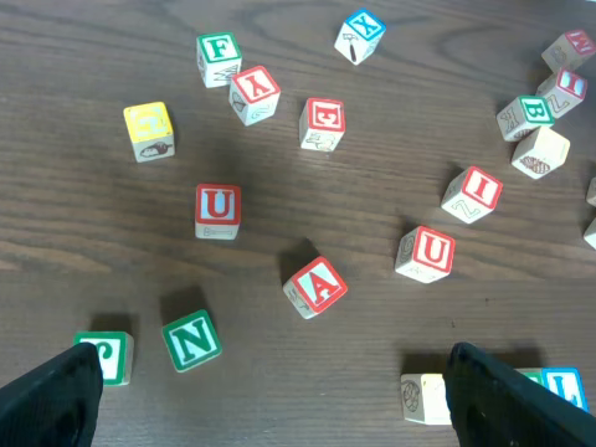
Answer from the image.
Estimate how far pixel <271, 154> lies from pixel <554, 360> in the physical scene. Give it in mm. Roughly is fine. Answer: about 278 millimetres
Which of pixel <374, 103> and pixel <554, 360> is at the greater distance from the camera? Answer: pixel <374, 103>
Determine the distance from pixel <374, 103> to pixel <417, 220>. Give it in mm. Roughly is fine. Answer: about 118 millimetres
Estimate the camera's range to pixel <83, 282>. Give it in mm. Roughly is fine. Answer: about 265 millimetres
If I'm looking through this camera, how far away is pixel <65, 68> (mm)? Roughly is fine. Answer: about 320 millimetres
